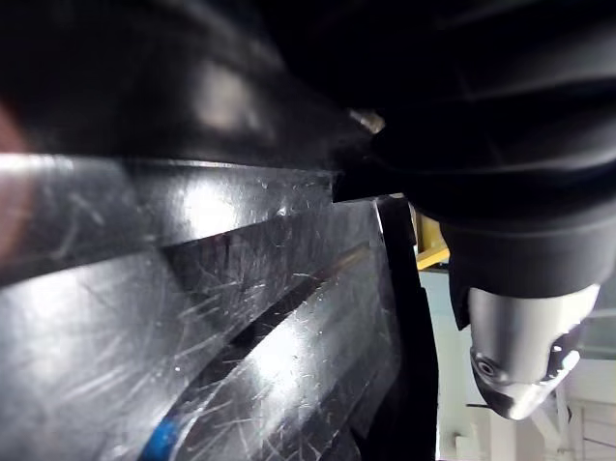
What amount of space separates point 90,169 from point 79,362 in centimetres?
4.6

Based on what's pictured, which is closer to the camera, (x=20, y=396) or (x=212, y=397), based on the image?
(x=20, y=396)

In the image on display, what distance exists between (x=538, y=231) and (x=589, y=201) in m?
0.012

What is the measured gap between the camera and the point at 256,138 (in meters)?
0.099

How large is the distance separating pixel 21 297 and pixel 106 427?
3.9cm

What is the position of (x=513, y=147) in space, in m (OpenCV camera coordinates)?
(0.043, -0.017, 0.061)

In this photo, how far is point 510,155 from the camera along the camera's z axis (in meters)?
0.061

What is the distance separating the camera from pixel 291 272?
100 millimetres

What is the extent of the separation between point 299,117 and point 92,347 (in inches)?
3.03

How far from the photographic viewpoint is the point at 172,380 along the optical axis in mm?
89

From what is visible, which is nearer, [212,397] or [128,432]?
[128,432]

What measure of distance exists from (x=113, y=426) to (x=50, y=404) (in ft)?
0.056

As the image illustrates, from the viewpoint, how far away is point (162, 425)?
0.085m

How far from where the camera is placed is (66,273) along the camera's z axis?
0.224 feet

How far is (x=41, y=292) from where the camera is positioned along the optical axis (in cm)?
6.4

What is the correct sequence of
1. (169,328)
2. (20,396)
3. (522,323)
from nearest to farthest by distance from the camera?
(20,396)
(169,328)
(522,323)

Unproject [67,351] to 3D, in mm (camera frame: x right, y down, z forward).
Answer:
(-56, 28, 68)

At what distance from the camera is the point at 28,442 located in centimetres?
6.0

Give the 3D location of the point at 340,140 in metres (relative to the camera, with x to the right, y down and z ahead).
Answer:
(0.010, -0.027, 0.088)

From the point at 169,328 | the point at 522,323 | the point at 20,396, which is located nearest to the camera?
the point at 20,396

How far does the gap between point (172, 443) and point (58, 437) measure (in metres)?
0.031

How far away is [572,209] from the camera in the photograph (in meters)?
0.068
